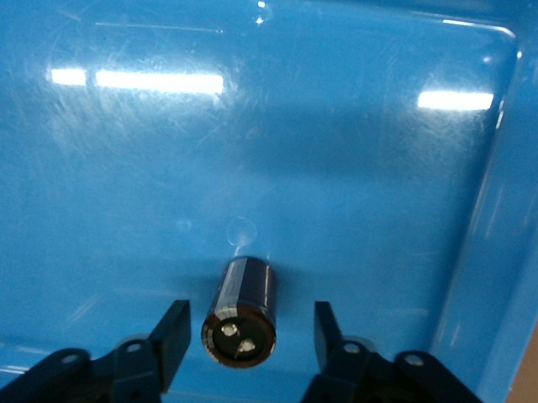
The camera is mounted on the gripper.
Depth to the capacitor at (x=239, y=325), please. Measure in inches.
5.0 inches
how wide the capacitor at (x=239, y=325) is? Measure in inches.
1.1 inches
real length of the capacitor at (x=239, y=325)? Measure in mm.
51 millimeters
